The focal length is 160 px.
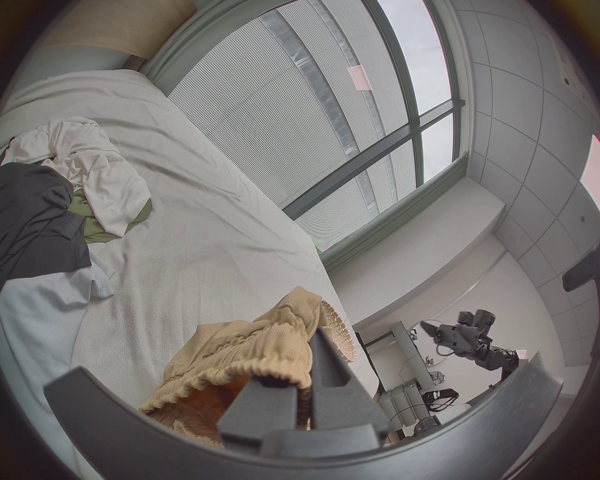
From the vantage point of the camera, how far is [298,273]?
2.699 feet

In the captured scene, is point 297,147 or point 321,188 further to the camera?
point 321,188

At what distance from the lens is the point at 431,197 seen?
1.786 m

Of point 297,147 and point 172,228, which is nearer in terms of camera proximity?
point 172,228

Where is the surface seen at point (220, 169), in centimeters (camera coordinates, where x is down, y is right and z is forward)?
(-35.7, -40.1, 73.7)

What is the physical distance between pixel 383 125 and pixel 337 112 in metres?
0.529

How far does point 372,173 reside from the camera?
4.751ft

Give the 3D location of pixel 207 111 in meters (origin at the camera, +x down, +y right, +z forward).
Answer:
(-0.825, -0.590, 0.781)

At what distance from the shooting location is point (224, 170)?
784 mm

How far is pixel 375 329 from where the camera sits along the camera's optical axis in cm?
216.4

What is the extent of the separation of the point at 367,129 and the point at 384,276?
1641 millimetres

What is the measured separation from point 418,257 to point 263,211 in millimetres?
1896

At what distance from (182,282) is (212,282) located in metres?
0.074

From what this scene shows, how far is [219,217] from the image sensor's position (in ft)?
1.652

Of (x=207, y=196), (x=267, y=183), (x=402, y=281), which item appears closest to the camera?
(x=207, y=196)

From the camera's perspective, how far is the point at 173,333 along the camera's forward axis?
19.7 centimetres

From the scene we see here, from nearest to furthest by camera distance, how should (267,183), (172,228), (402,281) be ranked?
(172,228), (267,183), (402,281)

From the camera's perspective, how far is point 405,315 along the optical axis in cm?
203.1

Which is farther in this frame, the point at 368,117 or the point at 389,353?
the point at 389,353

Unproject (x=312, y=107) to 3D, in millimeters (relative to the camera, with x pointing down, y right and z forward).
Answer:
(-965, 99, 976)

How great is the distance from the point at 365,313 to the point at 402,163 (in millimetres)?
1784

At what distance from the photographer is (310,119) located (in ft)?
3.404

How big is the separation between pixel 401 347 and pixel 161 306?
2427 mm
